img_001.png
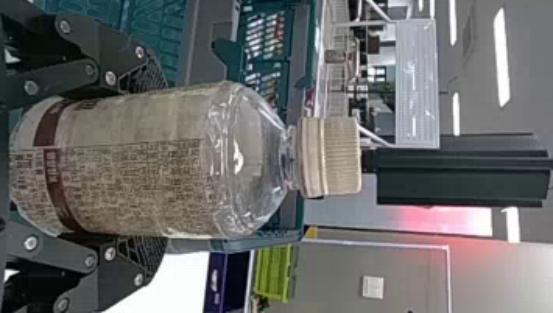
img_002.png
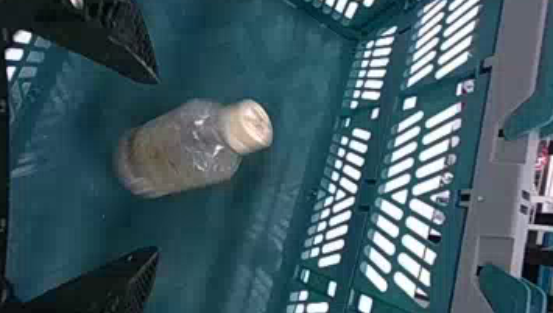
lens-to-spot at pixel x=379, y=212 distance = 0.3 m
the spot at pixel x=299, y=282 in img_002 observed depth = 0.3 m
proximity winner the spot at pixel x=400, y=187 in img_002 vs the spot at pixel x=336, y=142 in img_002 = the spot at pixel x=400, y=187 in img_002
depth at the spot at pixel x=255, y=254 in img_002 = 0.4 m
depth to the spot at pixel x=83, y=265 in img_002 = 0.3 m
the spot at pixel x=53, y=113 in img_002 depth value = 0.3 m
